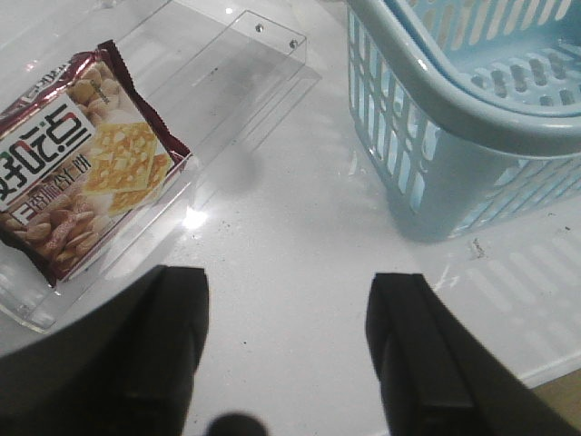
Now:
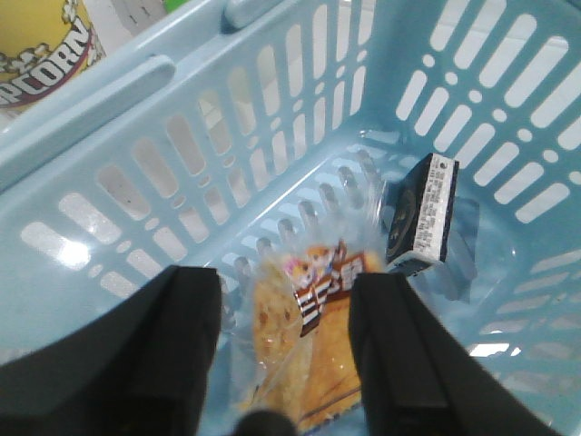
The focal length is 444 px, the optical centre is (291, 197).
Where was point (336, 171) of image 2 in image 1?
[529, 59]
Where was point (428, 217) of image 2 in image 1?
out of view
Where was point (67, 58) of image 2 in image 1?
out of view
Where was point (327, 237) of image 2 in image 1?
[510, 96]
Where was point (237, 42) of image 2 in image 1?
out of view
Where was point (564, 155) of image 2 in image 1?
out of view
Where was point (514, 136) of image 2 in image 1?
out of view
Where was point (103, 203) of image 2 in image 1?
out of view
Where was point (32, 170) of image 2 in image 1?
out of view
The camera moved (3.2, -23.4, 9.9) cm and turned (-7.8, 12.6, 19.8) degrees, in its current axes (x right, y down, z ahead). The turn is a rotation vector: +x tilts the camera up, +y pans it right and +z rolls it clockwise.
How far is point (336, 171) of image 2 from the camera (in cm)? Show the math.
Match in image 1: (529, 59)
Lens distortion: small
Without the rotation = (529, 59) rotated by (7.8, -12.6, -19.8) degrees = (359, -53)
Disparity in y = -53 − 171 = -224 px
Pixels from centre = -53 − 197 = -250 px
Depth = (focal length × move down − pixels from centre × move ahead) ÷ disparity = (444 × (-23.4) − (-250) × 9.9) ÷ (-224) = (-10389.6 − (-2475)) ÷ (-224) = -7914.6 ÷ (-224) = 35.3 cm
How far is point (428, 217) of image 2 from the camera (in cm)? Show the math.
Match in image 1: out of view, so can't triangulate
Estimated depth ≈ 28.3 cm
